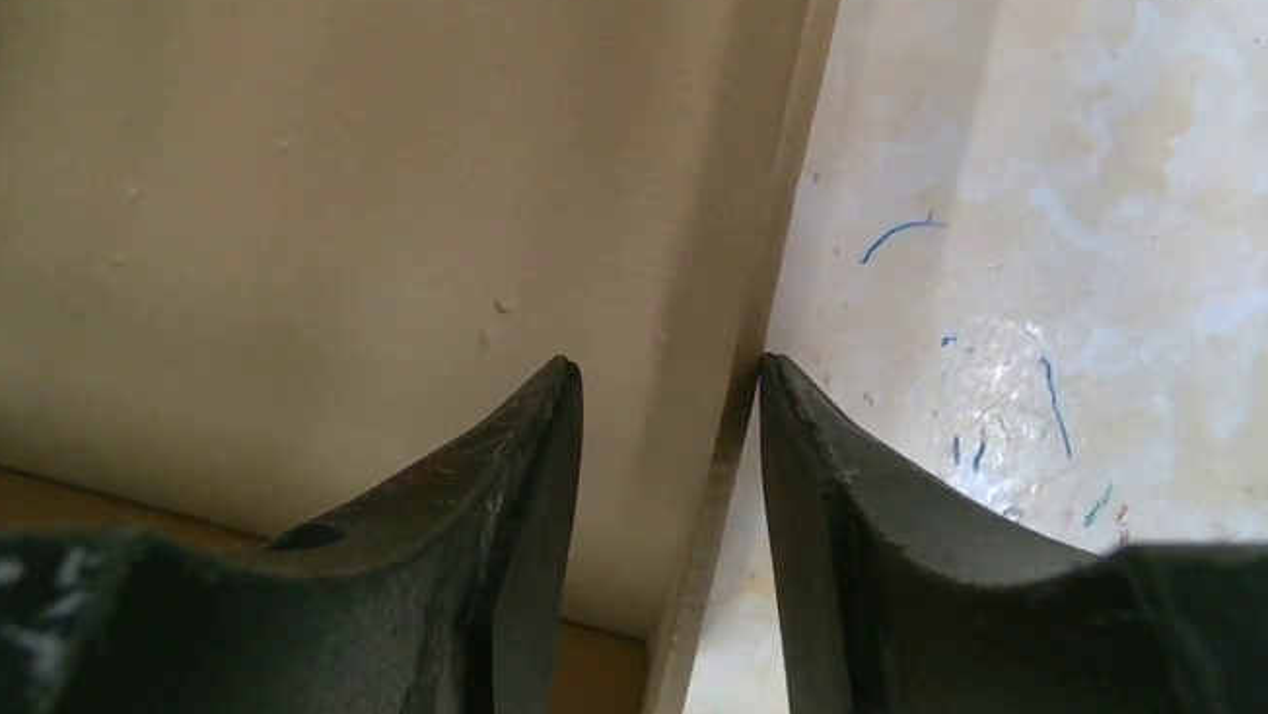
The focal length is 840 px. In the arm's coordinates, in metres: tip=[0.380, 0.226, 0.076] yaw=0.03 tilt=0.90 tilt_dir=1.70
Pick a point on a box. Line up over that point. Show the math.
Box: pixel (380, 45)
Going straight down, the gripper lands at: (703, 347)
Offset right in the picture ≈ -0.082 m
Offset up in the picture ≈ 0.074 m
Picture right, in the arm's axes = (cos(yaw), sin(yaw)) = (cos(0.03), sin(0.03)) = (1.000, 0.030)
Picture up, in the arm's axes = (-sin(yaw), cos(yaw)) = (-0.030, 1.000)
Move = offset right * picture right + offset up * picture up = -0.082 * (1.000, 0.030) + 0.074 * (-0.030, 1.000) = (-0.084, 0.072) m
New position = tip + move = (0.380, 0.226) + (-0.084, 0.072) = (0.296, 0.298) m
Distance to move = sqrt((-0.084)^2 + 0.072^2) = 0.111 m
Lined up before moving (within 0.02 m)? 0.111 >= 0.02, so no
